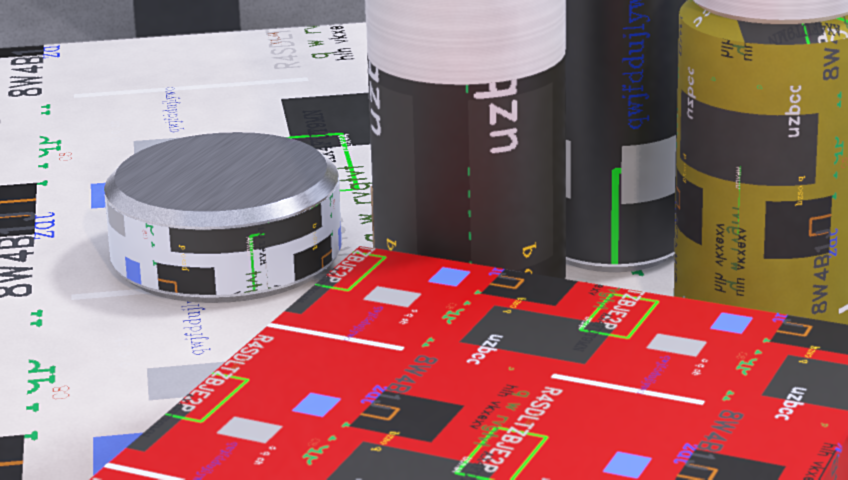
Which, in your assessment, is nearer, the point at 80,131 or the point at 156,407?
the point at 156,407

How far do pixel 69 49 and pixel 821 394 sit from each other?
558 millimetres

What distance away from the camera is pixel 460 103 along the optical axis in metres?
0.648

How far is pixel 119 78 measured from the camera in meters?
1.006

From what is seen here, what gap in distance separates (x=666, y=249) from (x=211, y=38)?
1.093 feet

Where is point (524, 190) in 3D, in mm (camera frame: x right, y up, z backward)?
(30, 15, -664)

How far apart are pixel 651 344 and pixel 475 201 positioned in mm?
84

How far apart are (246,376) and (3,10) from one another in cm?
295.7

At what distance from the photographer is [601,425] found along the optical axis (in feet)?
1.844

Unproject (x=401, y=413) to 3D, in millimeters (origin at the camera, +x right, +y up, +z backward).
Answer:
(-6, -45, -571)

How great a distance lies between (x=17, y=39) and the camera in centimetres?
332.6

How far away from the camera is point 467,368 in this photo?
23.35 inches

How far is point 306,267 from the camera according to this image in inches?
31.07

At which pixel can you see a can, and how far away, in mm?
(223,216), 770 mm

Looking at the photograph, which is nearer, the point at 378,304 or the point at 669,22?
the point at 378,304

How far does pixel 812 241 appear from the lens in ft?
2.247

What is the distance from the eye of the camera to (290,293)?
79.0cm

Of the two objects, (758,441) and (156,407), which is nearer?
(758,441)
